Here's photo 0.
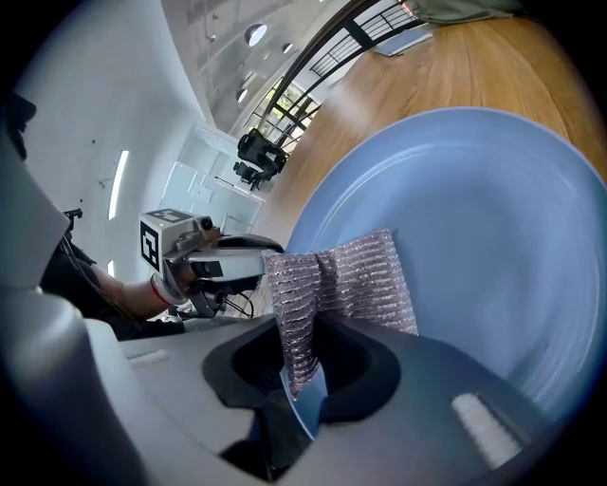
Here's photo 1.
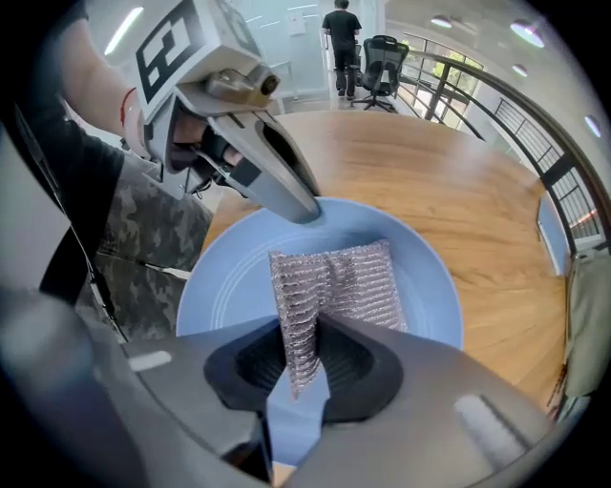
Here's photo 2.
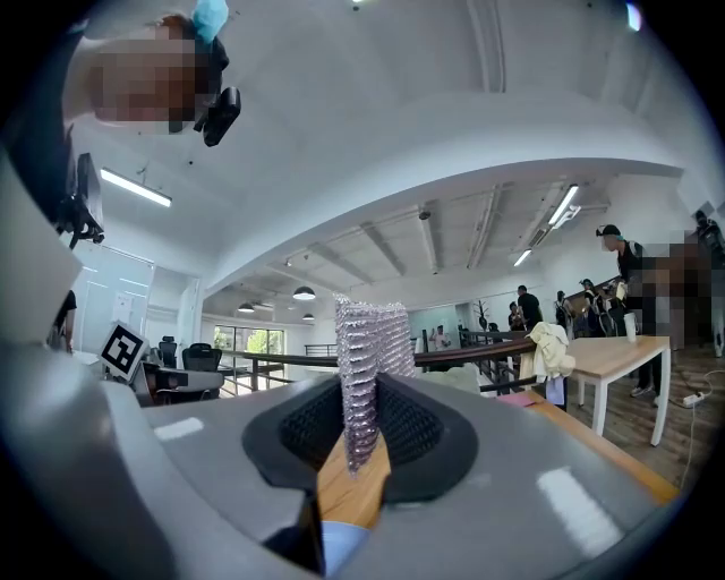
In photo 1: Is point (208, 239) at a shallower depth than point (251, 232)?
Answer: no
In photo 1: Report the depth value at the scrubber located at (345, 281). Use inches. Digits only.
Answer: 4.6
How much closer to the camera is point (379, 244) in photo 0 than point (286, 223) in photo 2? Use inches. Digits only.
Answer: 67.2
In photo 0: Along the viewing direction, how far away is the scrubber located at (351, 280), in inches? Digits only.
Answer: 4.4
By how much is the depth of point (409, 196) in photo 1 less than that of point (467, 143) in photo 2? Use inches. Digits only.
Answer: 35.7
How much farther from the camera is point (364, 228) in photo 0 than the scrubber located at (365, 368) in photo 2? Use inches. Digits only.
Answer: 1.1
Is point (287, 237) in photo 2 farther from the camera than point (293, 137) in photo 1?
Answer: yes
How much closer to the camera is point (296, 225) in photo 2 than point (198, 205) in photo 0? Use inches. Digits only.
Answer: 40.2
